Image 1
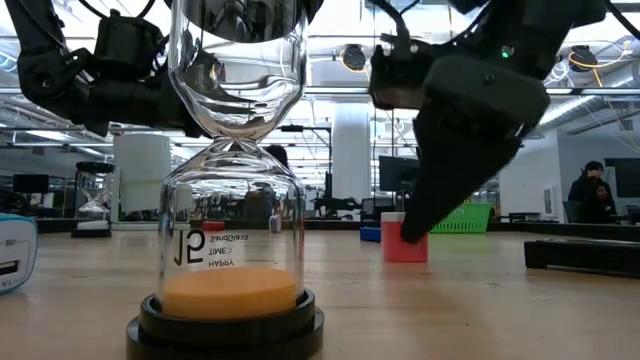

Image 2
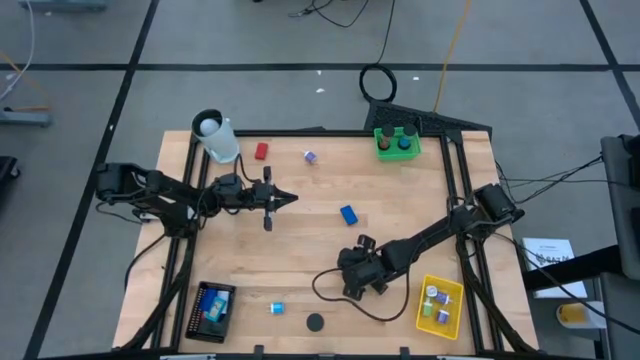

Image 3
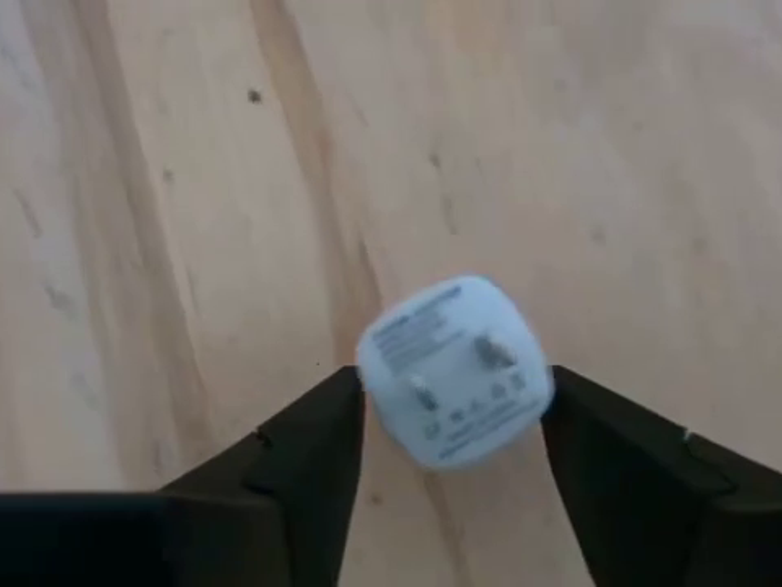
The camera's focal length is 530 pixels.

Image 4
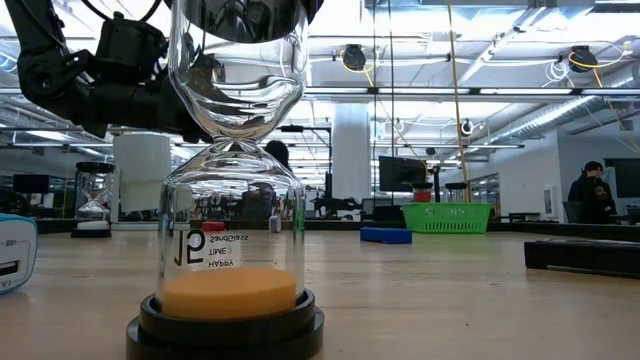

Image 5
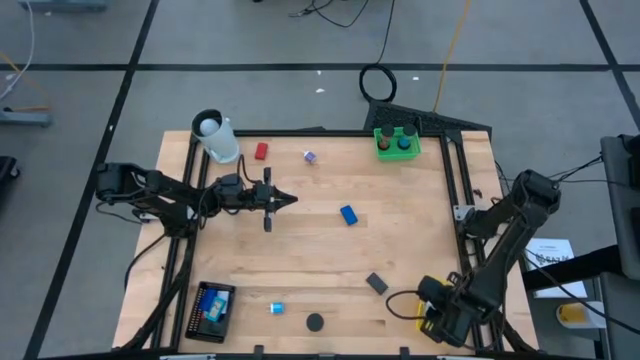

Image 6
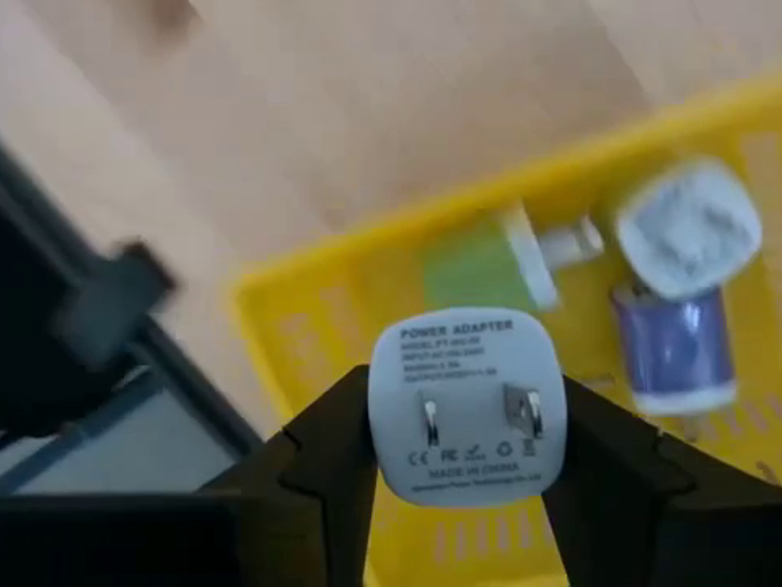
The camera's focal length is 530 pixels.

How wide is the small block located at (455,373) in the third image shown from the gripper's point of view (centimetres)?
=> Approx. 3.1 centimeters
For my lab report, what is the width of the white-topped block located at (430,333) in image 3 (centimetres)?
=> Approx. 3.1 centimeters
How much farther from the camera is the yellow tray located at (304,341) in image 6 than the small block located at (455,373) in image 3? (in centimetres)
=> 8.1 centimeters
